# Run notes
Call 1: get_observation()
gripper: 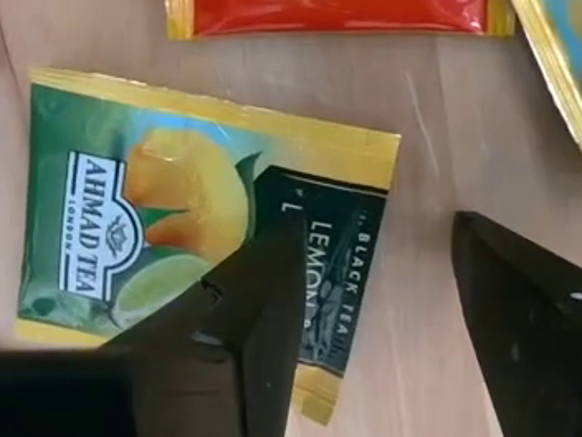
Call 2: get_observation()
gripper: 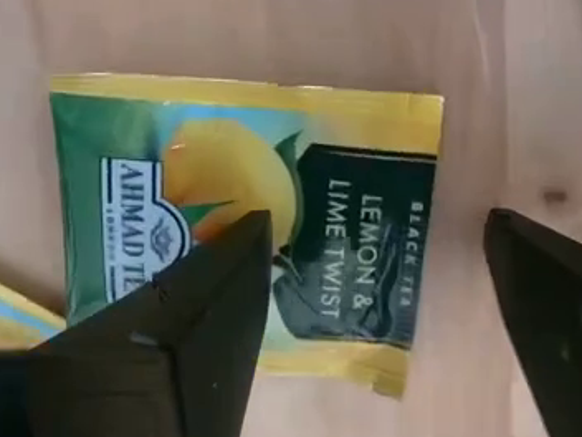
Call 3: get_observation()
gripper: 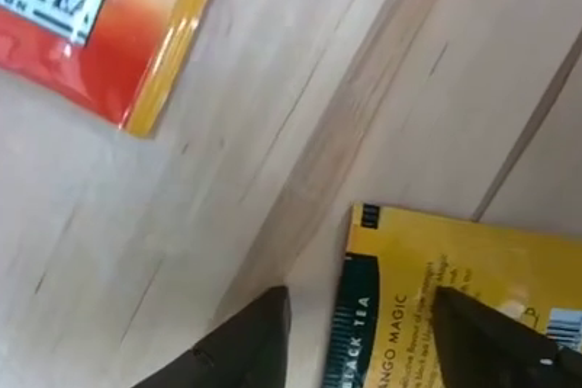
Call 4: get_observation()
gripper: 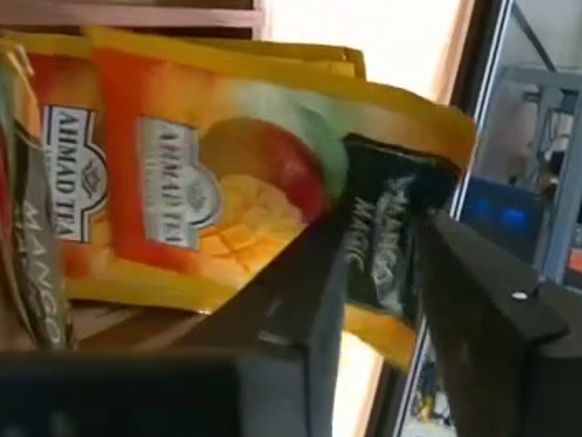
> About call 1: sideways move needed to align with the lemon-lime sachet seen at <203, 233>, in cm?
4.0 to the left
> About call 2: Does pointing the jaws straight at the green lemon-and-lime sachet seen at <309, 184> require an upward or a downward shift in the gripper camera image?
up
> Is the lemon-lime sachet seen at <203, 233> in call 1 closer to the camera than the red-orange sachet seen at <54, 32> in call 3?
Nope
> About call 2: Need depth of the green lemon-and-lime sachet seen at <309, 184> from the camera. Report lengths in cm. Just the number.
10.3
